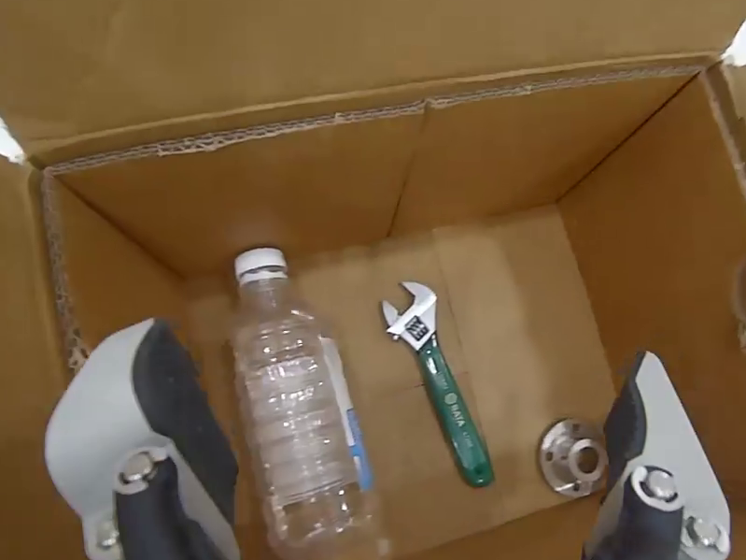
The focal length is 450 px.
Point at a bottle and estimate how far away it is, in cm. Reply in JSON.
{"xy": [304, 435], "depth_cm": 24.8}
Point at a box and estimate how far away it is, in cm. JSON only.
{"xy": [484, 228], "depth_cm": 34.0}
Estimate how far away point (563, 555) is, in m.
0.249
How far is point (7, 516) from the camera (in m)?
0.107
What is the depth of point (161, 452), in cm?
7.7
